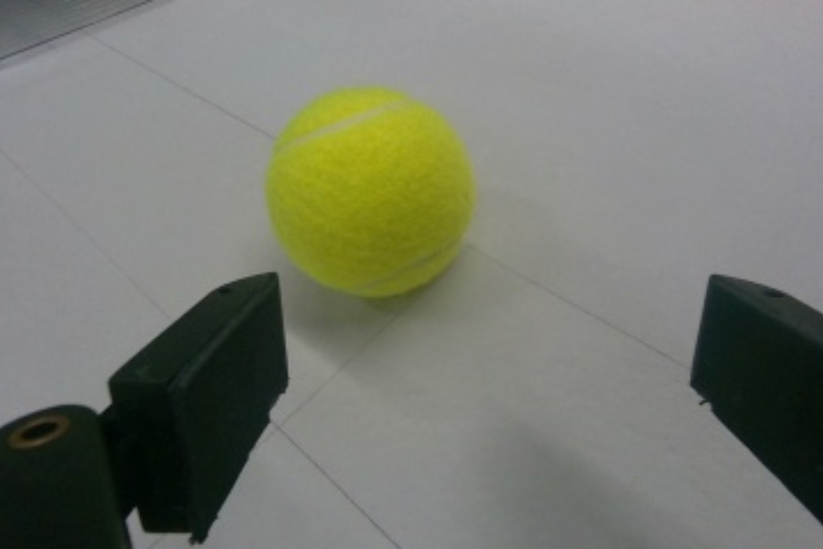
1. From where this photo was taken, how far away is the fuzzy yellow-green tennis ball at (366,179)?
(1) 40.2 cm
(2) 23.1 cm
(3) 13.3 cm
3
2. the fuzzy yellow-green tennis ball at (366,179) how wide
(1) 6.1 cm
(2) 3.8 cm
1
